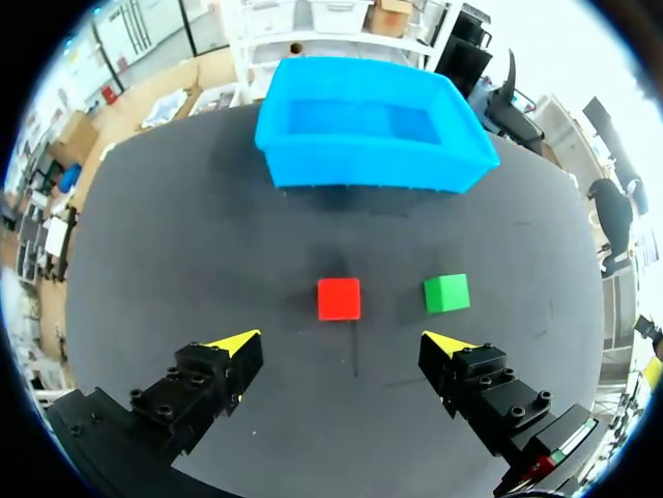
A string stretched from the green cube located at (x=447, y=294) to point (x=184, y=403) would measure 18.4 centimeters.
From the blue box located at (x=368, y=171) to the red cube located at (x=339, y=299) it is 11.8 centimeters.
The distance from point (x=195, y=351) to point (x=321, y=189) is 18.4 centimeters.
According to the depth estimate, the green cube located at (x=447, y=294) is 16.6 centimeters from the camera.
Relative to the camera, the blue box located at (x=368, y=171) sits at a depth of 19.3 centimeters.
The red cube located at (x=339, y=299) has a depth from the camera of 15.6 centimeters.
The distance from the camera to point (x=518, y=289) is 20.6 centimeters.
